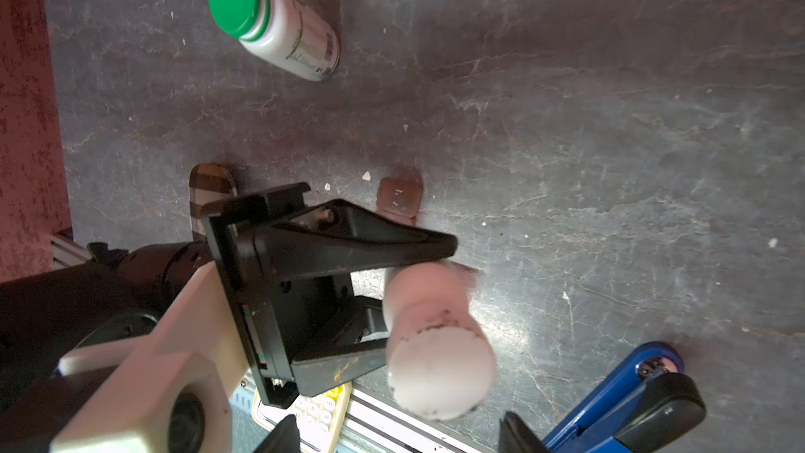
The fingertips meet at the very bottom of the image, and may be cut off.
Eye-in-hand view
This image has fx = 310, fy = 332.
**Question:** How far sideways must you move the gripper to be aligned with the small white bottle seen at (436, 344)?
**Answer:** right: 1.2 centimetres

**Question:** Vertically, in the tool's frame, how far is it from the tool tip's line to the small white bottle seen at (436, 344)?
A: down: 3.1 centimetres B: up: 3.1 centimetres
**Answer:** B

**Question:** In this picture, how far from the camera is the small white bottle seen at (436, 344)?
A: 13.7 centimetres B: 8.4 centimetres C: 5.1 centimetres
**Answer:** B

